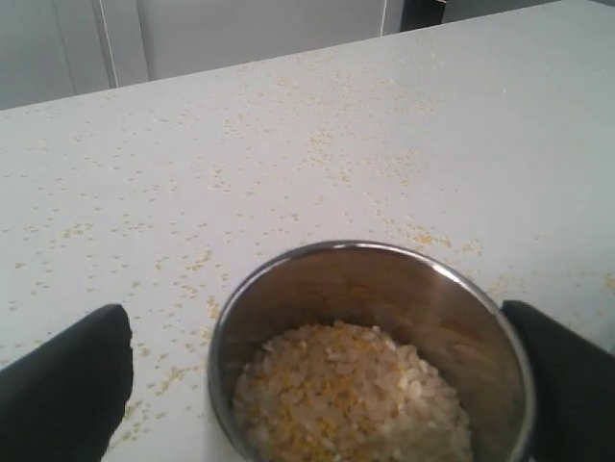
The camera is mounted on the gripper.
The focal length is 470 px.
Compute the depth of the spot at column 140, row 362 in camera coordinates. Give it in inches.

7.1 inches or so.

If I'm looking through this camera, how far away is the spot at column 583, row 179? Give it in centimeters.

It's 30.1 centimeters away.

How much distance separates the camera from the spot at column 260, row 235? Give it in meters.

Depth: 0.243 meters.

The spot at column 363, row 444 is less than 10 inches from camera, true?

yep

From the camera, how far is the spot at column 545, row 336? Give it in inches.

Maybe 3.8 inches.

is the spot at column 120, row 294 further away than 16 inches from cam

nope

